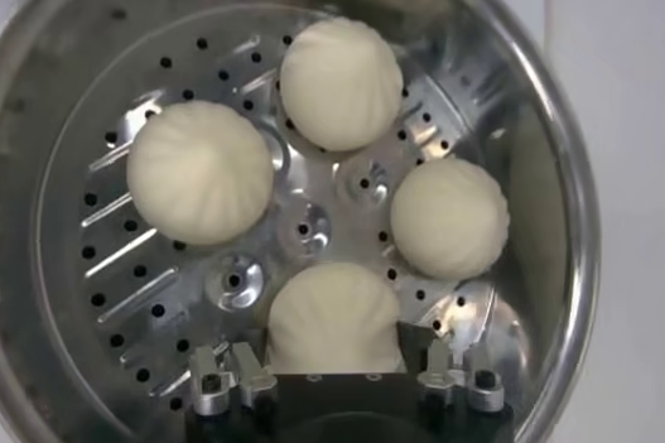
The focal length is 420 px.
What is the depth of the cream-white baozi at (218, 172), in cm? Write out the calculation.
Physical size ≈ 7.0 cm
Opposite edges: (128, 172), (273, 172)
Size in the image = 273 - 128 = 145 px
Distance = focal length · physical size / size in the image = 420 · 7.0 / 145 = 20.3 cm
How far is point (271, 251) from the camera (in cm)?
24.3
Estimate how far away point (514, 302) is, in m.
0.239
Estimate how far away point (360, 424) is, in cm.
13.4
